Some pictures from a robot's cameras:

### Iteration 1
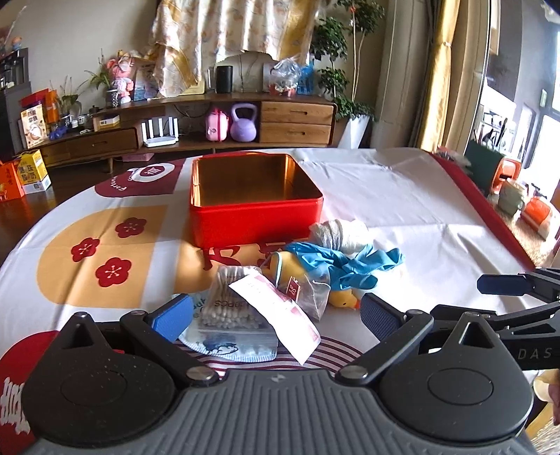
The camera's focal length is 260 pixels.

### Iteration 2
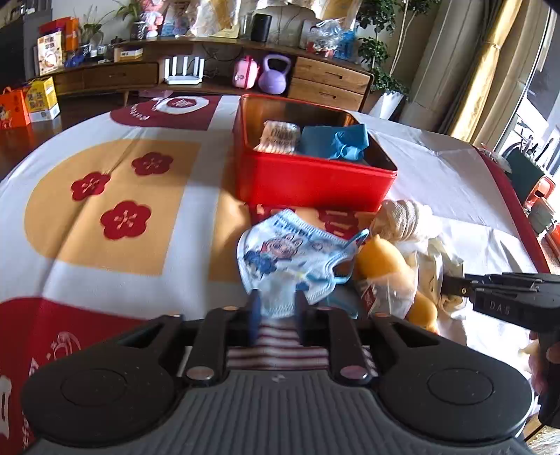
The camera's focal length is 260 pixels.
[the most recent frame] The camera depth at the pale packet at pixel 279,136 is 326mm.
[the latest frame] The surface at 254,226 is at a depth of 251mm.
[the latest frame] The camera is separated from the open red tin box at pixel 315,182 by 264mm.
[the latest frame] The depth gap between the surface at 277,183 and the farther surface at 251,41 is 1102mm.
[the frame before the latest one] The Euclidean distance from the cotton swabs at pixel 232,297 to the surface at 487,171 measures 752mm.
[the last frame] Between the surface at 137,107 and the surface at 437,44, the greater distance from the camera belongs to the surface at 437,44.
